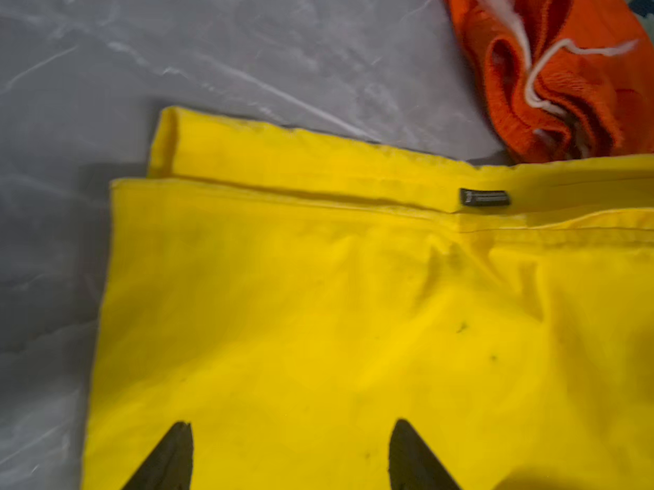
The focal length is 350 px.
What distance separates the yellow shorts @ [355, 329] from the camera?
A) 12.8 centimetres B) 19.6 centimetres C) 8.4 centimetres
B
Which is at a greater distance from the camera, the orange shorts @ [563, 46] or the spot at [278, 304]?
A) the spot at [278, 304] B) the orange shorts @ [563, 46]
B
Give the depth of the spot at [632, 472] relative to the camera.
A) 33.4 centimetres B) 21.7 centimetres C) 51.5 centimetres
B
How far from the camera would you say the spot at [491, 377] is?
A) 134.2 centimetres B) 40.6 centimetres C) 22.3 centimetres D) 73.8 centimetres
C
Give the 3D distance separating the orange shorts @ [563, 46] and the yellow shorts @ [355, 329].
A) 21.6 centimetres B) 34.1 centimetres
B
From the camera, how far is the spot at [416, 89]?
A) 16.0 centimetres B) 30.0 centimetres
B
